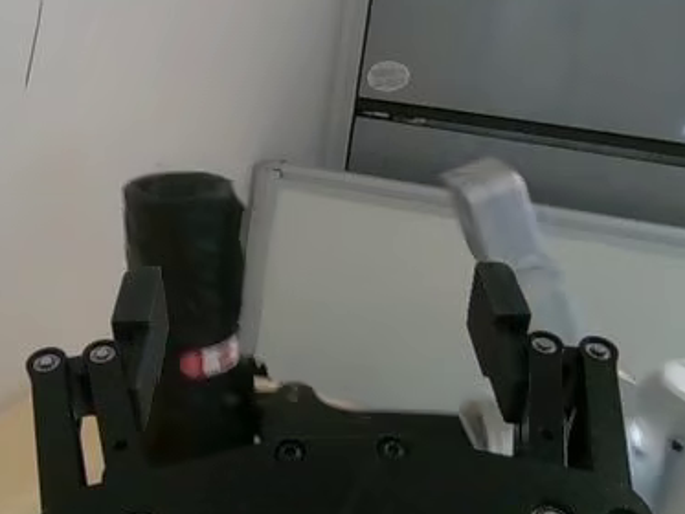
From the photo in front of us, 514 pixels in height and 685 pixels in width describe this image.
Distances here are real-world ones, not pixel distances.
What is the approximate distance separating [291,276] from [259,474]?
32.89 inches

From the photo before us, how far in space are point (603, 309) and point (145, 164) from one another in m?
0.56

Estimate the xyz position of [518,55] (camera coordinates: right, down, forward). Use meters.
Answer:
(0.285, -0.326, 1.167)

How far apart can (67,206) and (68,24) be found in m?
0.15

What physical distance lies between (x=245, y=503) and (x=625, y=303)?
832mm

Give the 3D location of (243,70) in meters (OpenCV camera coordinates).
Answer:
(-0.116, -0.218, 0.832)

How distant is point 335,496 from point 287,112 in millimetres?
918

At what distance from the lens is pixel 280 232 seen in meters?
0.95

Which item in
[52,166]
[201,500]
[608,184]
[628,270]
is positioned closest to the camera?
[201,500]

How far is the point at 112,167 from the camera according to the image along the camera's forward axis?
631 mm

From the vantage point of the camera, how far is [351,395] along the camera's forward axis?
945 mm

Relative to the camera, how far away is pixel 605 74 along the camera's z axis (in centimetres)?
114.8

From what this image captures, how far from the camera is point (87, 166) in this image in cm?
59.0

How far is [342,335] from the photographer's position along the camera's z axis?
37.19 inches

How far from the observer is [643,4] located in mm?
1113

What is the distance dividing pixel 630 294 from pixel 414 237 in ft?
0.86

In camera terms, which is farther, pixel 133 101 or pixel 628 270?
pixel 628 270

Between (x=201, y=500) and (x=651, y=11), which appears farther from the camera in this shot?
(x=651, y=11)

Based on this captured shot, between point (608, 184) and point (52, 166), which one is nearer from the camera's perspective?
point (52, 166)

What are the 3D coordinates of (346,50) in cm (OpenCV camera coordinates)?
(0.5, -33.6, 116.1)

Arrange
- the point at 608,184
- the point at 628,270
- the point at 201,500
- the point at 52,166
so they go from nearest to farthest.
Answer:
the point at 201,500 < the point at 52,166 < the point at 628,270 < the point at 608,184

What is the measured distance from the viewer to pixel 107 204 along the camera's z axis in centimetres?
63.8

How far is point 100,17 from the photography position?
0.55 meters
